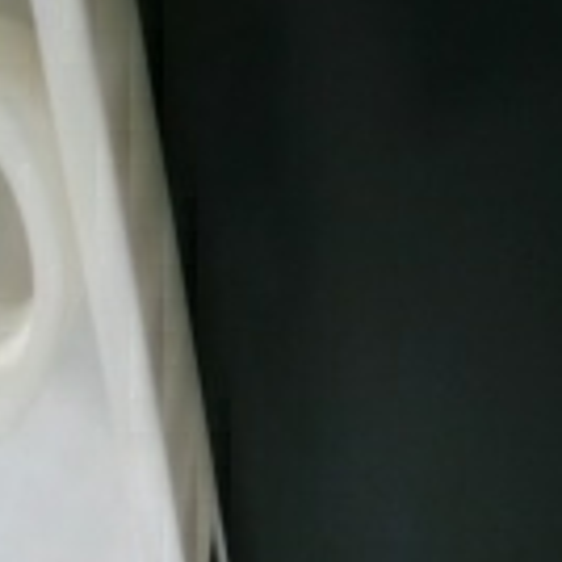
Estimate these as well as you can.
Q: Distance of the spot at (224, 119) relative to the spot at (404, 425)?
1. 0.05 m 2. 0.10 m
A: 1
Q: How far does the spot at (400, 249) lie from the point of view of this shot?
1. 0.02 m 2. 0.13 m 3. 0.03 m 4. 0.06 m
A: 2
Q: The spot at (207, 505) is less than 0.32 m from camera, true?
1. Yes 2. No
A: 1
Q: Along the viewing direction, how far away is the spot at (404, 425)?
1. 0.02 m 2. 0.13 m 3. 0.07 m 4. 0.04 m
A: 2
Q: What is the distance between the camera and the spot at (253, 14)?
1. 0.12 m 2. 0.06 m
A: 1
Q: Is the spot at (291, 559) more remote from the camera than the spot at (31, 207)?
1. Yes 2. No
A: 1
